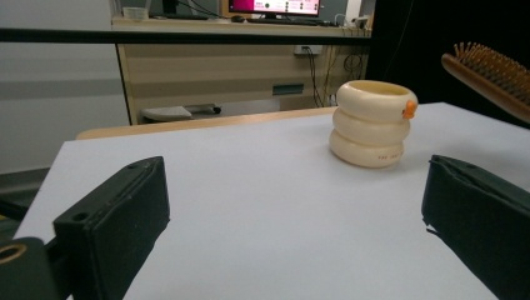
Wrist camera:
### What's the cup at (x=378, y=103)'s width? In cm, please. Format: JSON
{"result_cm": 10.0}

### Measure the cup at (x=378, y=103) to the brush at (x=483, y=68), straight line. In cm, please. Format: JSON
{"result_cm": 13.5}

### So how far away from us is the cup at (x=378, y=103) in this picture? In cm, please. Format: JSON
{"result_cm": 32.4}

